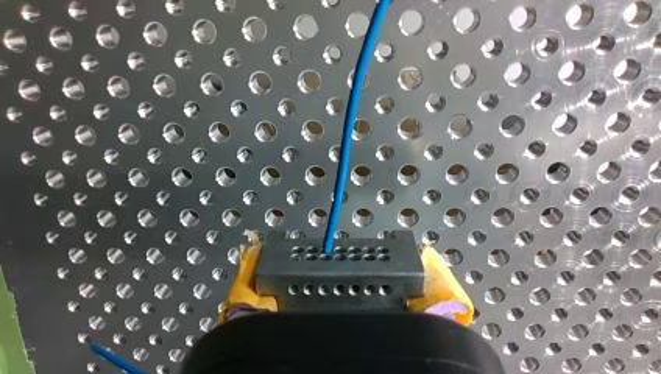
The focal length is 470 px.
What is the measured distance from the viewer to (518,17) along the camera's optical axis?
0.568ft

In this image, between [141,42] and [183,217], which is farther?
[183,217]

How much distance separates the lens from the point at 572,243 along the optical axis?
0.678 ft

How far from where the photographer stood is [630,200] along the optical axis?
19.7 cm

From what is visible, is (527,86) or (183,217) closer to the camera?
(527,86)

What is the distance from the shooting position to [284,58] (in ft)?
0.620

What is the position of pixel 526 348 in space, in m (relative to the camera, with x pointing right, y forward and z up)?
(0.094, 0.229, -0.072)

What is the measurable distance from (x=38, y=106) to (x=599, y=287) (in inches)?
10.25

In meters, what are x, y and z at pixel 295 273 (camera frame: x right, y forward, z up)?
(-0.010, 0.124, -0.019)

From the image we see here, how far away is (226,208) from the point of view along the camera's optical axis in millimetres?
214

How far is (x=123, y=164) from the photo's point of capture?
210 mm

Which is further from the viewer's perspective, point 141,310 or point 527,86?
point 141,310

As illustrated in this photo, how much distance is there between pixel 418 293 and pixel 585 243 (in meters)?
0.121

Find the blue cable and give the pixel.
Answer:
[348,133]

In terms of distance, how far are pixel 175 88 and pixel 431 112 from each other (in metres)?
0.106

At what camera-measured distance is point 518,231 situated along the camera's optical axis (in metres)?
0.206

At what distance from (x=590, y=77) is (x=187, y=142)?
0.164m

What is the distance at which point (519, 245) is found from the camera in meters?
0.208
